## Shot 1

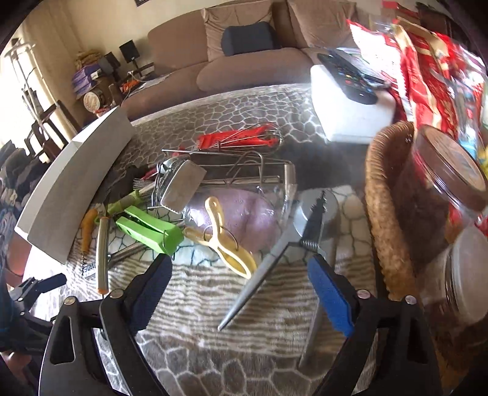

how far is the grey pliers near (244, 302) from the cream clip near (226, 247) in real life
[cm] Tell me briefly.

About 5.2 centimeters, straight-line.

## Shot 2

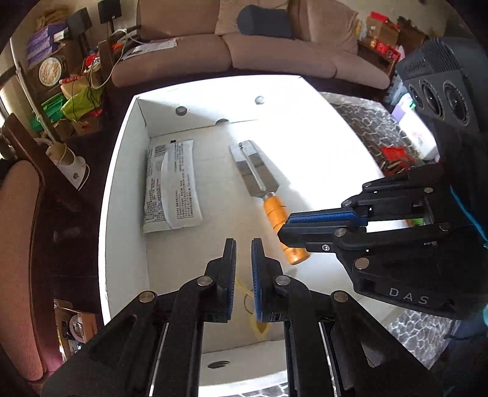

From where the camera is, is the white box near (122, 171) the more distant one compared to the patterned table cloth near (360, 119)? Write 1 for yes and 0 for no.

0

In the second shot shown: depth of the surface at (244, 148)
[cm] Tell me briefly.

Looks like 32.3 centimeters.

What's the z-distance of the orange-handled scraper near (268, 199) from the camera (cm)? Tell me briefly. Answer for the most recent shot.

Close to 25.5 centimeters.

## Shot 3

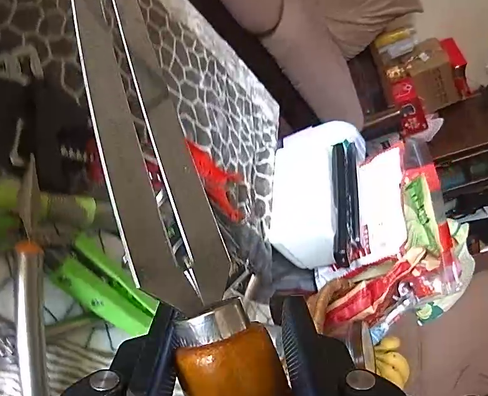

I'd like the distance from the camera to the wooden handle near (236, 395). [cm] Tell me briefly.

It's roughly 8.6 centimeters from the lens.

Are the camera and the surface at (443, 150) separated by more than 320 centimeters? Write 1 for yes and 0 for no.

0

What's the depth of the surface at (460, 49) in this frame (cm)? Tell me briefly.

197.8 centimeters, roughly.

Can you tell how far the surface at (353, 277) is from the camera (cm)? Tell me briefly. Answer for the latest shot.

That's 59.3 centimeters.

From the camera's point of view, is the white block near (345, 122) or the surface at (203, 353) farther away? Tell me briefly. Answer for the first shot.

The white block near (345, 122), it's more distant.

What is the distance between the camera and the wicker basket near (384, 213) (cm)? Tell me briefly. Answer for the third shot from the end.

I'd estimate 10.0 centimeters.

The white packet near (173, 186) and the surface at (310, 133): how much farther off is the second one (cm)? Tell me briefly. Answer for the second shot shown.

7.0 centimeters.

